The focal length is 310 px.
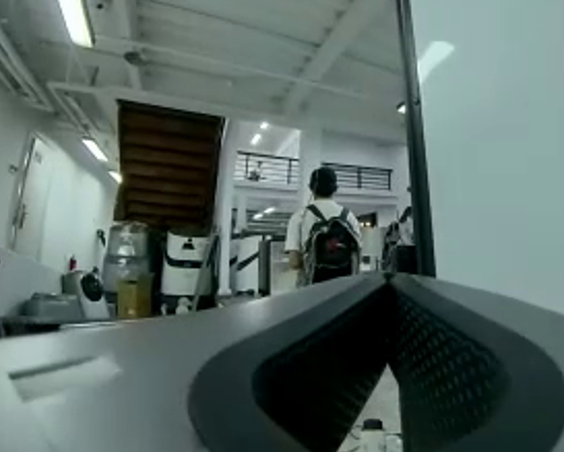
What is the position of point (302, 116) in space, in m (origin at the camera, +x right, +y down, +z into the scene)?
(0.190, -1.217, 3.431)

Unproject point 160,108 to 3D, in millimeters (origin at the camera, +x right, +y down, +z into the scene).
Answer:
(-1518, -1304, 3689)

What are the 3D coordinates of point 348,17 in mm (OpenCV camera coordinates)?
(391, -1481, 1885)

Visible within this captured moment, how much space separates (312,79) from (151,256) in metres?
2.82

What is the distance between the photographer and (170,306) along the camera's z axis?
3726mm

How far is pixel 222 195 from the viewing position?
11.570 ft

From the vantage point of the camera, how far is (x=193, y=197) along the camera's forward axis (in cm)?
441.3

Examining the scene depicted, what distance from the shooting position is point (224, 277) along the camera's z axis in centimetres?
342.9

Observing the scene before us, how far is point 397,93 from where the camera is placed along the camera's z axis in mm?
3043

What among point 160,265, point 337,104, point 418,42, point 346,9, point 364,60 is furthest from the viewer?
point 160,265

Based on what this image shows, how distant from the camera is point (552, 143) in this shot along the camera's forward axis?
107 mm

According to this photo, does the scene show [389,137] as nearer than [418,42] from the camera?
No

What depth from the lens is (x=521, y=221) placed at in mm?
132

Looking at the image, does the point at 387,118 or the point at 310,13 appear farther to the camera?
the point at 387,118

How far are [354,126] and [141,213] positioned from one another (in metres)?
3.09

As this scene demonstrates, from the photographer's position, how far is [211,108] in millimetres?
3406

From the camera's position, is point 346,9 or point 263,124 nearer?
point 346,9

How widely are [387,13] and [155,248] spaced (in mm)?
3702

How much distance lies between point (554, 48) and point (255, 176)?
365.3cm

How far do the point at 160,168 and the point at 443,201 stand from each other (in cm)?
435.0

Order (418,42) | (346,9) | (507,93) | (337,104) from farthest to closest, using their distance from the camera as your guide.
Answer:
(337,104) > (346,9) > (418,42) > (507,93)

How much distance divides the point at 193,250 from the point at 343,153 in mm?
2101

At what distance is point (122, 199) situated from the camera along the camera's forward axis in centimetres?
437.3
